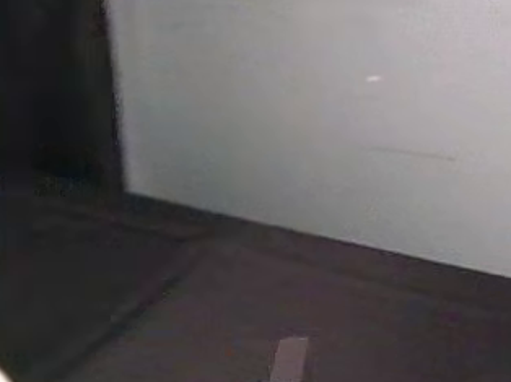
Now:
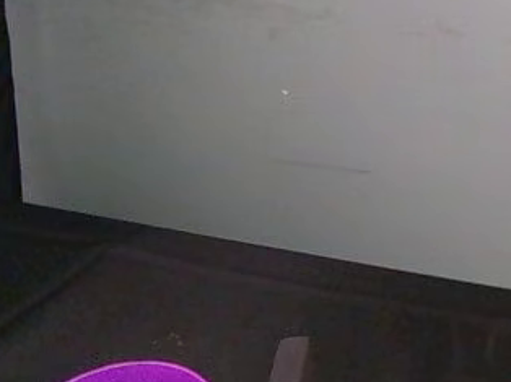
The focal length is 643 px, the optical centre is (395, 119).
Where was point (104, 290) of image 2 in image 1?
[210, 287]
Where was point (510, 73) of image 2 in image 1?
out of view
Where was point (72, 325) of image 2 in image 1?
[182, 323]
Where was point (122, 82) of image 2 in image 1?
[216, 67]
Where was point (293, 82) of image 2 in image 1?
[382, 68]
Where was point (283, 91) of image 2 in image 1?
[372, 78]
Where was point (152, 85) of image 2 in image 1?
[244, 70]
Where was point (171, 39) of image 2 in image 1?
[262, 26]
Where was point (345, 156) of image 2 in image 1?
[434, 143]
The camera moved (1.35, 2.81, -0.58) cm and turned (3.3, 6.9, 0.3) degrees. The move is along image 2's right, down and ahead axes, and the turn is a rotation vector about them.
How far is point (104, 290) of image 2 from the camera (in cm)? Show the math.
In image 1: (210, 287)
Lens distortion: small
Without the rotation = (210, 287) rotated by (-3.3, -6.9, -0.3) degrees = (120, 337)
Disparity in y = 337 - 290 = 47 px
Pixels from centre = 337 - 119 = 218 px
Depth = (focal length × move down - pixels from centre × move ahead) / disparity = (643 × 2.81 - 218 × (-0.58)) / 47 = (1806.83 - (-126.44)) / 47 = 1933.27 / 47 = 41.1 cm
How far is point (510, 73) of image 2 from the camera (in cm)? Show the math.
In image 1: out of view, so can't triangulate
Depth by eye ≈ 70.8 cm
